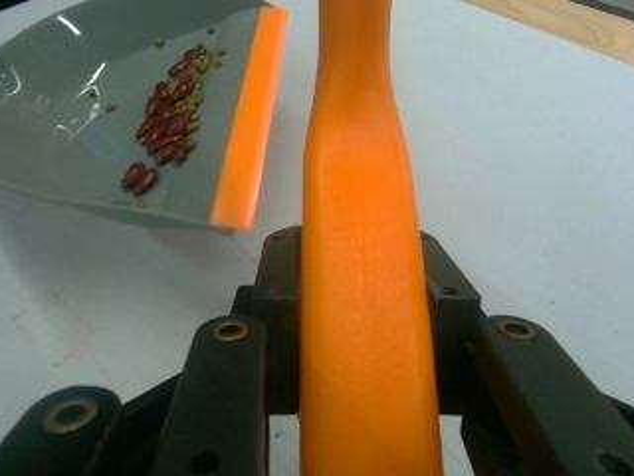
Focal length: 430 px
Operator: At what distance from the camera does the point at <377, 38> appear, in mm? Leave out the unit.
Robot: 97
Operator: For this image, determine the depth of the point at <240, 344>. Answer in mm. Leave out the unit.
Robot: 68
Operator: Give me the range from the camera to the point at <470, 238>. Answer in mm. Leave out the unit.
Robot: 235
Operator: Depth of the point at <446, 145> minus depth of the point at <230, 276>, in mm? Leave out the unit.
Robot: 46
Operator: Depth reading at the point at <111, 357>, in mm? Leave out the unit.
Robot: 208
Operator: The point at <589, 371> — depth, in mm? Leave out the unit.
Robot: 191
